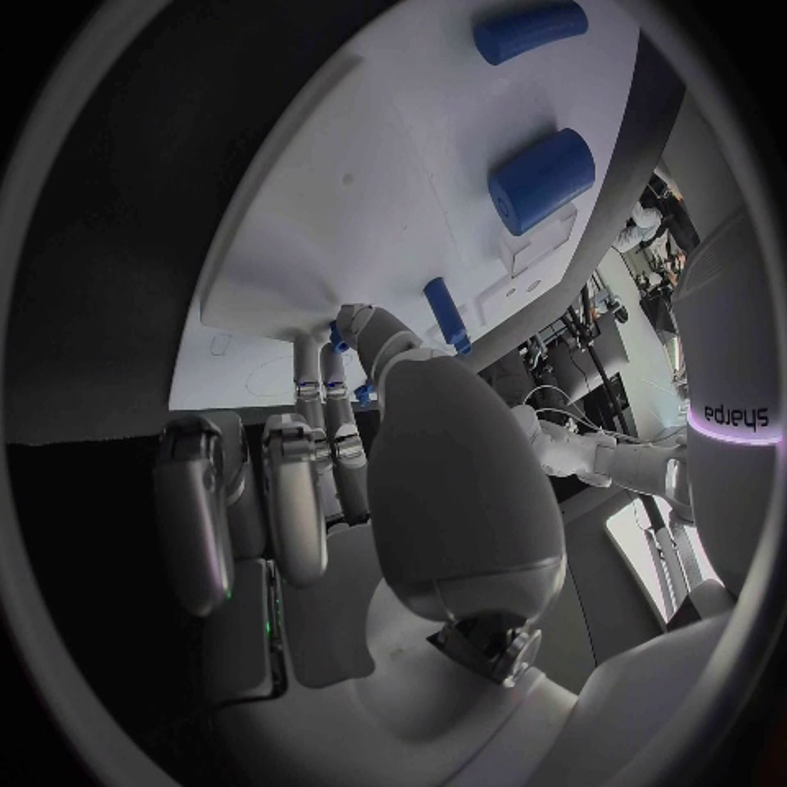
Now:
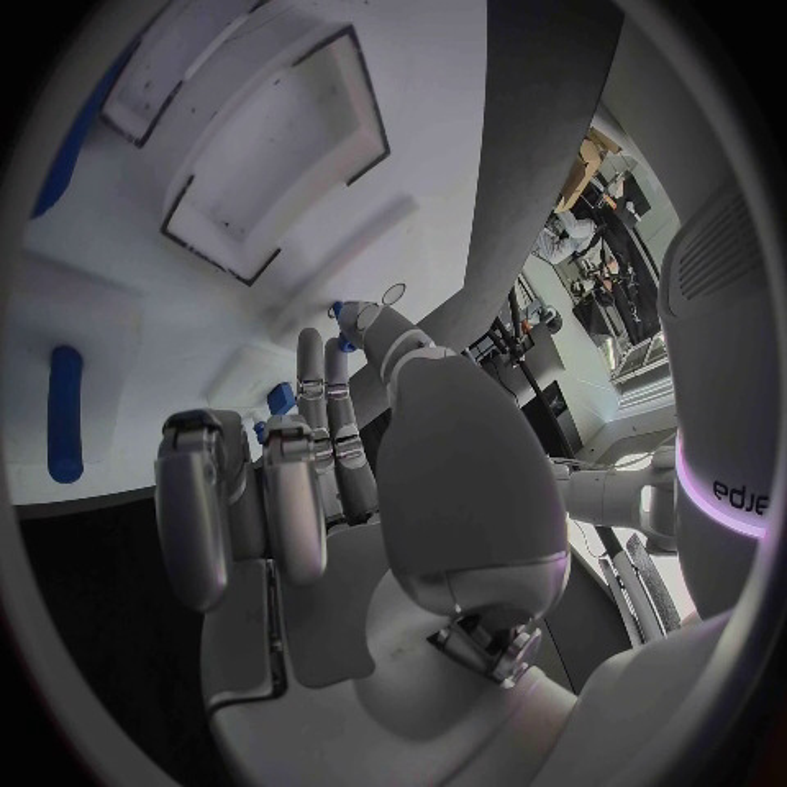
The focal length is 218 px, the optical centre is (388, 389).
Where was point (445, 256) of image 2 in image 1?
[558, 266]
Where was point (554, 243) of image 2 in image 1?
[621, 231]
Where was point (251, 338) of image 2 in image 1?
[473, 300]
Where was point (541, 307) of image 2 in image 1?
[609, 296]
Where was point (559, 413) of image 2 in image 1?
[624, 408]
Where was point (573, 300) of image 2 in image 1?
[640, 292]
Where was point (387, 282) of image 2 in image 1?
[533, 280]
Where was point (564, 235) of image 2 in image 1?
[631, 223]
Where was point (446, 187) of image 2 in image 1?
[570, 236]
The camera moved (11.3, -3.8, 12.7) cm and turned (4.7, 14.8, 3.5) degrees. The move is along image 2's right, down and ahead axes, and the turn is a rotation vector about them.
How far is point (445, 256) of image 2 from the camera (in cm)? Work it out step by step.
Same point in image 1: (558, 266)
Lens distortion: too large to triangulate
Estimated depth ~ 17.1 cm
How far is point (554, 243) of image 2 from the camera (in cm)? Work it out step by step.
Same point in image 1: (621, 231)
Lens distortion: too large to triangulate
Estimated depth ~ 174.5 cm
